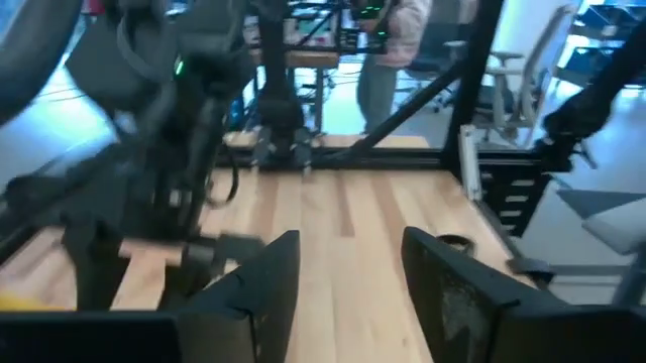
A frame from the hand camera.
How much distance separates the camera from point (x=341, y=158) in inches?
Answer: 27.3
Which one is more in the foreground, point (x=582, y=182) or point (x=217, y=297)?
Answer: point (x=217, y=297)
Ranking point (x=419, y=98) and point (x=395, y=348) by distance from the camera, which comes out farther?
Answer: point (x=419, y=98)
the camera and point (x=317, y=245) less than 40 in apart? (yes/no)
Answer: Yes
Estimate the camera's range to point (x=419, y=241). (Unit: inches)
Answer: 3.6
